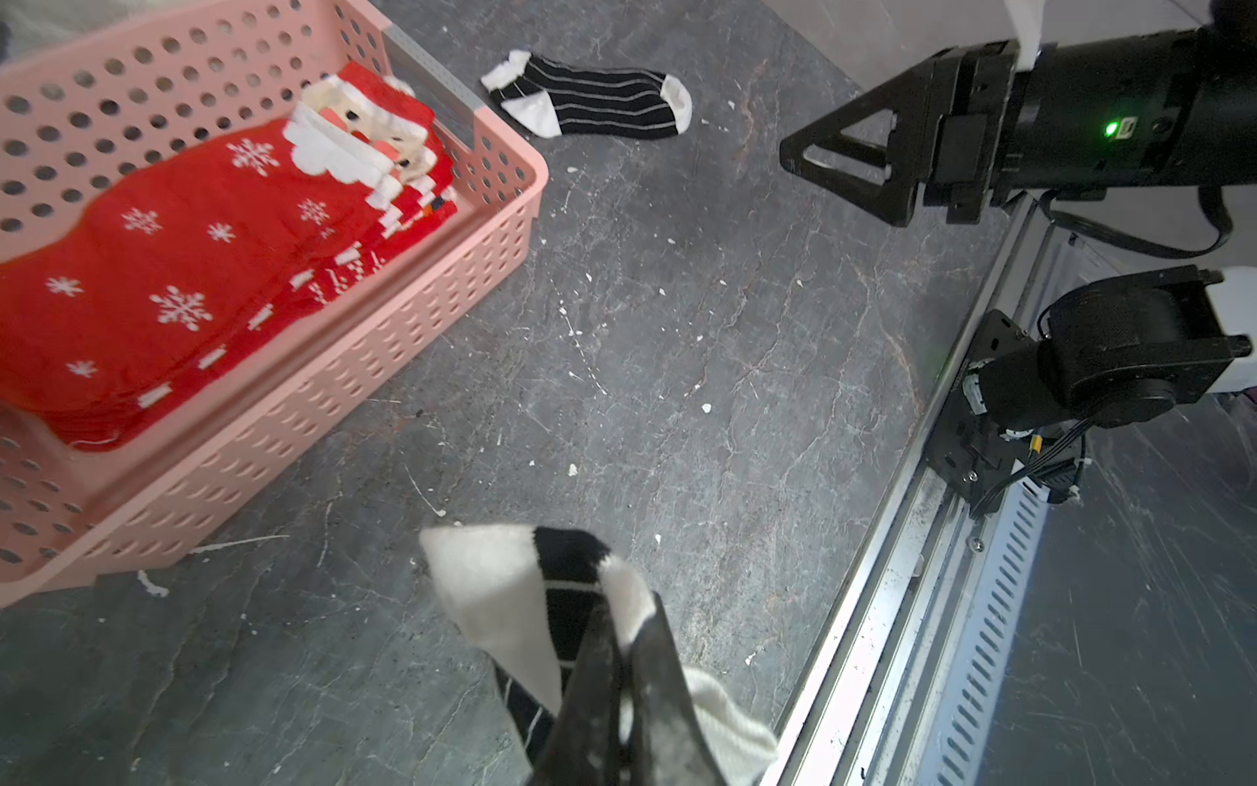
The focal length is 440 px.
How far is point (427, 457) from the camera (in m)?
0.279
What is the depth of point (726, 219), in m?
0.411
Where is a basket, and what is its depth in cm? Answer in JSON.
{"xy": [177, 77], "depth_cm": 26.6}
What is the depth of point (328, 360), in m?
0.207
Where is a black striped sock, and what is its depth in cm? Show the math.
Position in the image: (560, 99)
Edge pixels: (485, 86), (690, 118)
Size in pixels = √((690 - 485)² + (118 - 86)²) = 207 px
Physical size ≈ 19.0 cm
Distance from the camera = focal length × physical size / size in pixels = 440 × 19.0 / 207 = 40.4 cm
